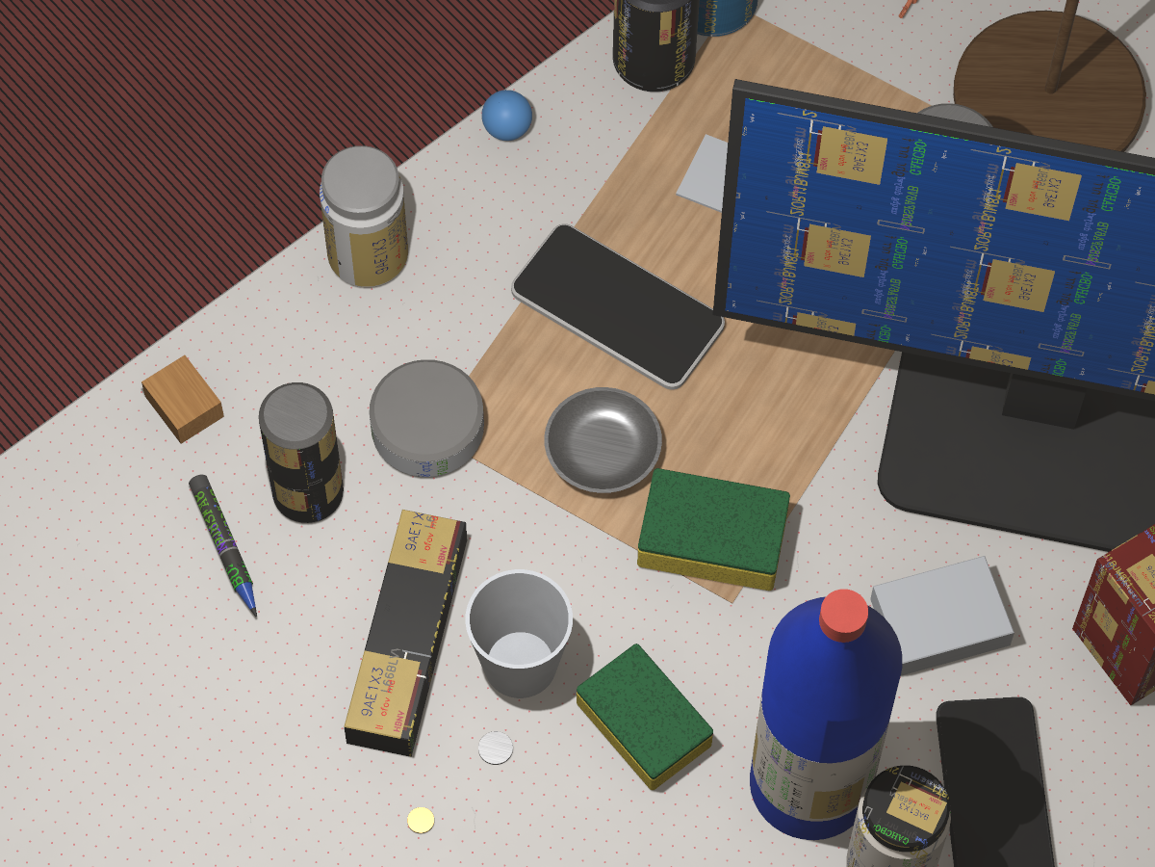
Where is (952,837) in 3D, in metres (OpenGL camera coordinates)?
(0.266, -0.286, -2.336)

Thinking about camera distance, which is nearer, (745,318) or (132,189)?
(745,318)

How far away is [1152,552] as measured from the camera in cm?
230.4

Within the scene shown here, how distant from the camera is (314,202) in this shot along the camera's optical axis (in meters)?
3.390

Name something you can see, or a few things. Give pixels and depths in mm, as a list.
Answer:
- ball (506, 115): 2564 mm
- cup (519, 630): 2405 mm

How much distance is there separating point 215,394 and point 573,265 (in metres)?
0.294

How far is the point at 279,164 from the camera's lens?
3.410 metres

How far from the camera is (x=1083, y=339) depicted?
91.77 inches

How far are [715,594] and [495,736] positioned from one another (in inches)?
7.72

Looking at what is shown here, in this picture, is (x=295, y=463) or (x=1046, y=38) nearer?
(x=295, y=463)

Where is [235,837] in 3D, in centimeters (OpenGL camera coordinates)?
(-24.3, -28.7, -234.1)

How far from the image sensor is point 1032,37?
8.609 feet

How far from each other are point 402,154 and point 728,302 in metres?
1.079

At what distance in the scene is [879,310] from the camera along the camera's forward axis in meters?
2.358

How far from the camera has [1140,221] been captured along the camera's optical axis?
2.175 m

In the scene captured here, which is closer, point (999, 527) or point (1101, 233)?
point (1101, 233)

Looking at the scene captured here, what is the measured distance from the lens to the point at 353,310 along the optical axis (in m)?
2.529

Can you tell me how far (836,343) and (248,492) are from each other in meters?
0.461
